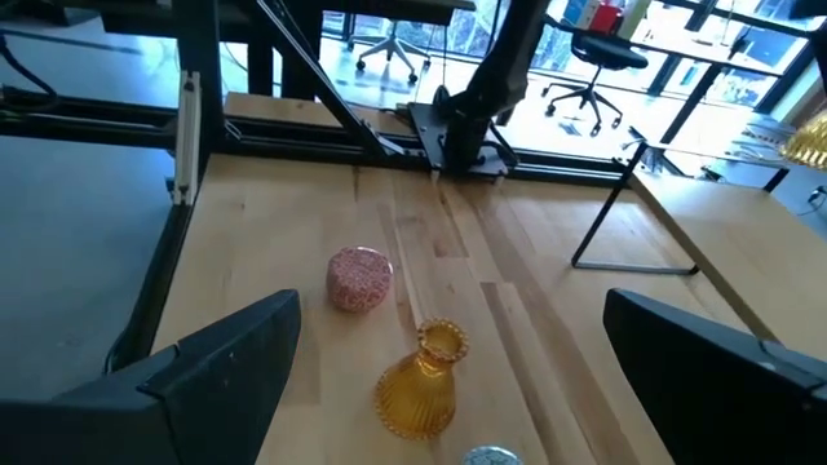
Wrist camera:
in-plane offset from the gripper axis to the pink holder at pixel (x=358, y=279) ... 7.1 cm to the left; 12.5 cm down
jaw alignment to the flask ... 0.9 cm to the left; 16.5 cm down
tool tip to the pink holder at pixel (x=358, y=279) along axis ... 26.1 cm
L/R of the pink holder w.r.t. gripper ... Left
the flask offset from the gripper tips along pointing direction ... 16.8 cm
